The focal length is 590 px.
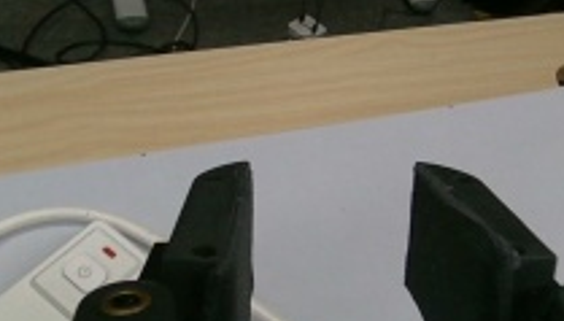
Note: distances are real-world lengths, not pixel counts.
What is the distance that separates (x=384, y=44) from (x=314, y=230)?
198mm

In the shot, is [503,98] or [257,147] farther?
[503,98]

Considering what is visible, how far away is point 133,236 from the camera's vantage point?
283mm

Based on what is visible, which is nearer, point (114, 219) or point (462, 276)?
point (462, 276)

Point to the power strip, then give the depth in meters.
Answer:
(55, 300), 0.236 meters

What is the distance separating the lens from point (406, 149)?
357 millimetres

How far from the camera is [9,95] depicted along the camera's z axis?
1.191 feet

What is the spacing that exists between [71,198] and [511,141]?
0.27 m

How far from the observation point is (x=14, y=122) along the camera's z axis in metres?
0.35

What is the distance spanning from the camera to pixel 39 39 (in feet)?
4.12

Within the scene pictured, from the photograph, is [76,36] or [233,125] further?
[76,36]

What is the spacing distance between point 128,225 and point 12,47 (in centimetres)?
109.1

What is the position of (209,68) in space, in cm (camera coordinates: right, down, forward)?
(-4.9, -6.1, 40.4)

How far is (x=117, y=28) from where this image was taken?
1.31 m

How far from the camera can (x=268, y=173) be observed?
0.33m

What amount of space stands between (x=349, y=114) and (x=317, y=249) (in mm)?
126

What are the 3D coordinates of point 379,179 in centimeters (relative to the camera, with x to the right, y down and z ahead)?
(5.6, 1.1, 33.8)

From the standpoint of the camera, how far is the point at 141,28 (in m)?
1.32
